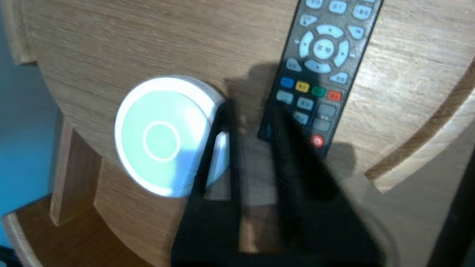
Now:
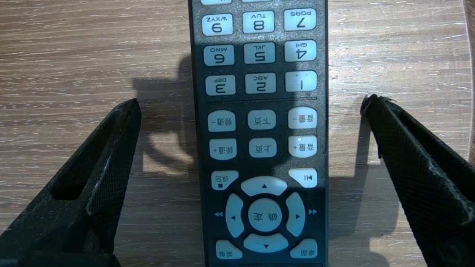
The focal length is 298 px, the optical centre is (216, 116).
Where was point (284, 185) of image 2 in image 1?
[342, 32]
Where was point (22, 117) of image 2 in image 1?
out of view
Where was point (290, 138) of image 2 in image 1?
[356, 5]
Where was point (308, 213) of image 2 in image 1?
[349, 54]
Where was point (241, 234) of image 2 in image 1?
[305, 56]
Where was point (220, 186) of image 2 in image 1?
[304, 23]
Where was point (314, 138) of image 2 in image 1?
[370, 8]
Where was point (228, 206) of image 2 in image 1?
[304, 38]
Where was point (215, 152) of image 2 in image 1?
[309, 2]
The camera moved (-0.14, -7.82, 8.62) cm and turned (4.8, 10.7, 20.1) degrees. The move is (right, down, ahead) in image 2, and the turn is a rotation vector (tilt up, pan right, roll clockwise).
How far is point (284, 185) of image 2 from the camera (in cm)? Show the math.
Same point in image 1: (342, 32)
Lens distortion: small
Corrected for the turn = (342, 32) rotated by (-4.8, -10.7, -20.1) degrees = (250, 35)
Shift in y = 35 - 185 = -150 px
Pixels from centre = 35 - 116 = -81 px
Depth = (focal length × move down - pixels from centre × move ahead) / shift = (298 × (-7.82) - (-81) × 8.62) / (-150) = (-2330.36 - (-698.22)) / (-150) = -1632.14 / (-150) = 10.9 cm
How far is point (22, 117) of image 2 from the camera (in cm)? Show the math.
Same point in image 1: out of view, so can't triangulate
Estimated depth ≈ 13.6 cm
